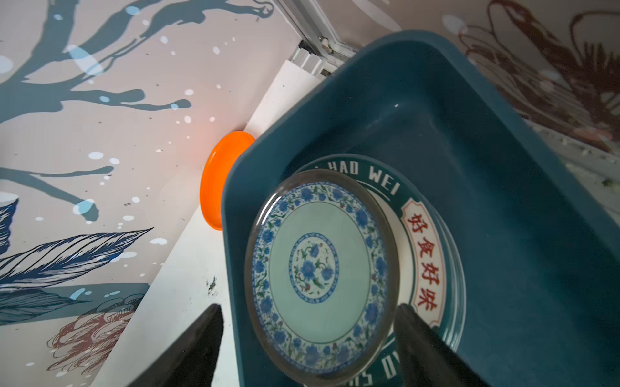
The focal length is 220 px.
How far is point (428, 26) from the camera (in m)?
0.181
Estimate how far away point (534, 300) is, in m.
0.144
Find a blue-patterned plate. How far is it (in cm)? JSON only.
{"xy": [324, 276], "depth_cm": 17.8}
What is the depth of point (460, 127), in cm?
17.2
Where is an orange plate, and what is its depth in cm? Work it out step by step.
Position in the image: (237, 140)
Opposite edges: (205, 219), (238, 131)
Apparent size = √((238 - 205)² + (219 - 131)²) = 94 px
True size ≈ 14.8 cm
Distance from the camera = focal length × true size / apparent size = 220 × 14.8 / 94 = 34.6 cm
